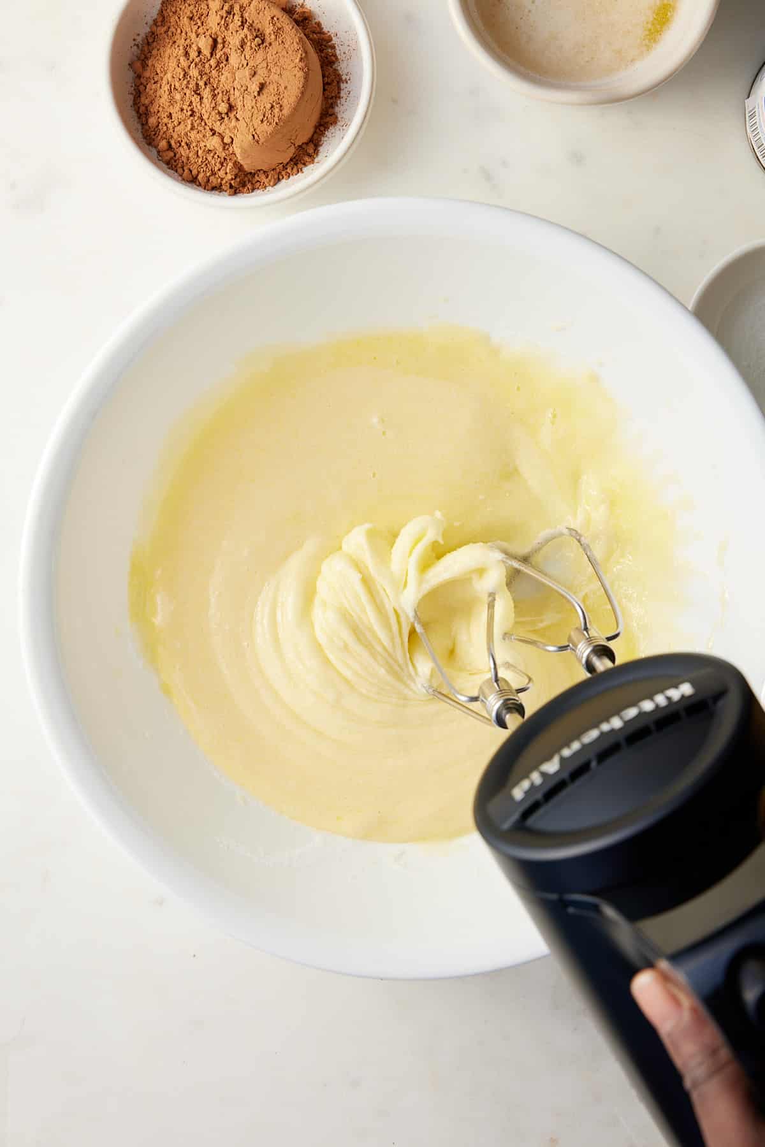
(1) Measure the kitchenaid logo text for me, longest side. I need it in cm. Return JSON.
Solution: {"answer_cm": 5.8}
(2) distance camera the kitchenaid logo text
I need it in cm. Return JSON.
Solution: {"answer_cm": 36.3}
